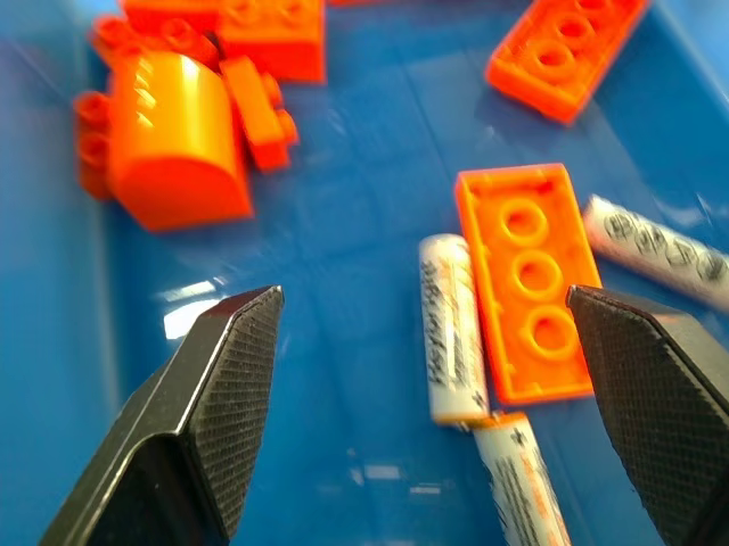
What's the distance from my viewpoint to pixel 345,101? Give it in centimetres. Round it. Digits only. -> 16
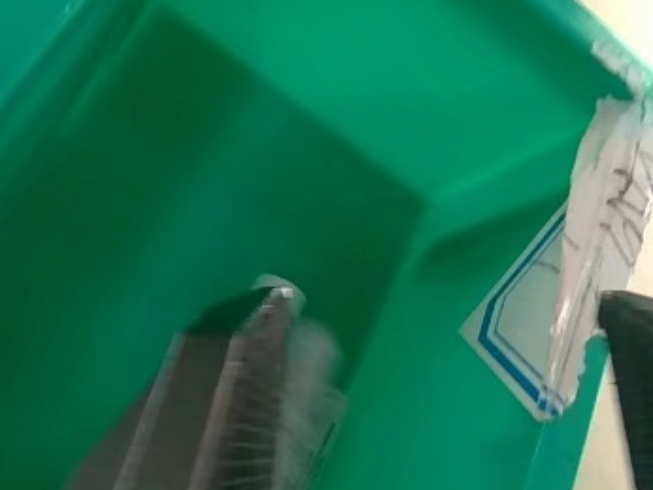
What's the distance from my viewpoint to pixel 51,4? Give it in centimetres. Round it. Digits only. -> 11
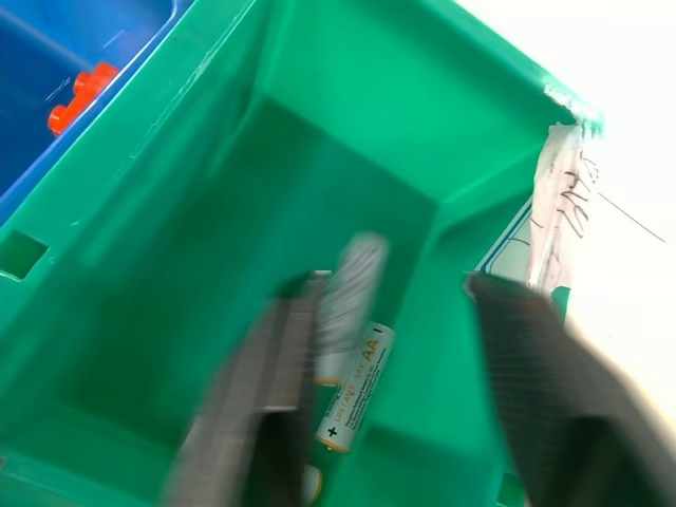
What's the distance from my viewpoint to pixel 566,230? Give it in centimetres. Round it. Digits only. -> 14
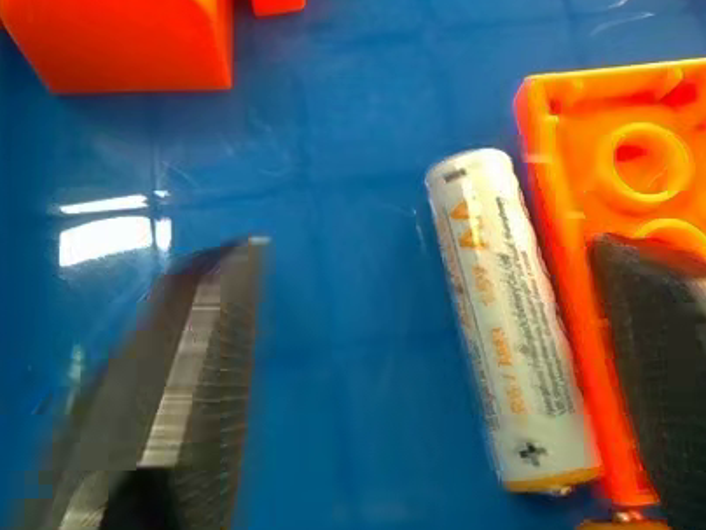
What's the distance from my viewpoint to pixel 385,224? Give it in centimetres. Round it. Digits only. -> 12
